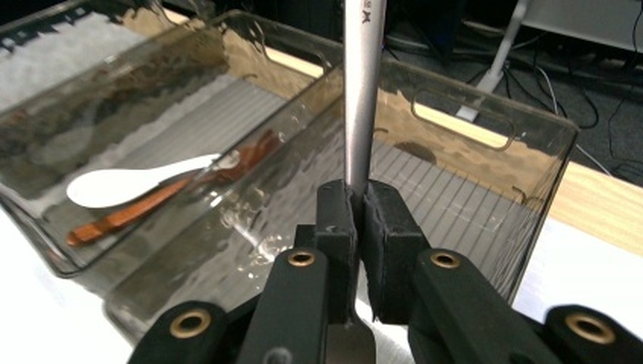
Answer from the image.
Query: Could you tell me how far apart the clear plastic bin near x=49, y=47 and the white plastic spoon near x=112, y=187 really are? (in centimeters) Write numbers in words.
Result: Twenty-three centimetres.
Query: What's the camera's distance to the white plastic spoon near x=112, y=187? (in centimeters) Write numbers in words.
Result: Twenty-eight centimetres.
